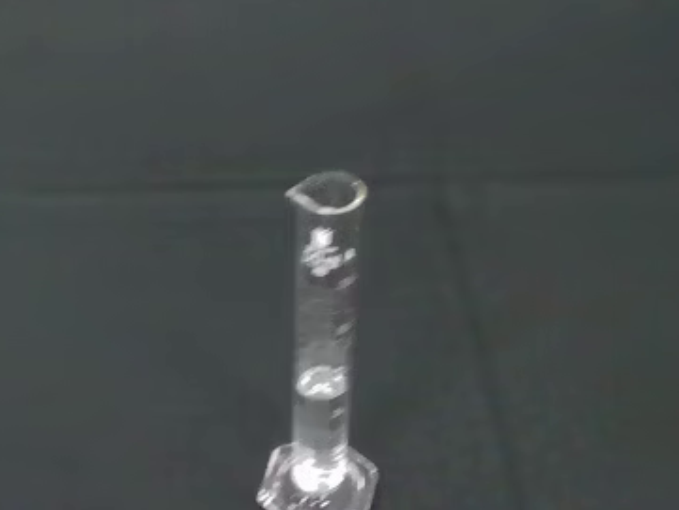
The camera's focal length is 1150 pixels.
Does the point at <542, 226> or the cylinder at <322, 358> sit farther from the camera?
point at <542, 226>
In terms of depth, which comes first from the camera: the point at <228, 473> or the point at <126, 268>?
point at <228, 473>
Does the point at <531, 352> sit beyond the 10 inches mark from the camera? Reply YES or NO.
YES
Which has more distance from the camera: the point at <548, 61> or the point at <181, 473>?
point at <548, 61>
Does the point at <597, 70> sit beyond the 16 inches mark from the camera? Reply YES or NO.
YES
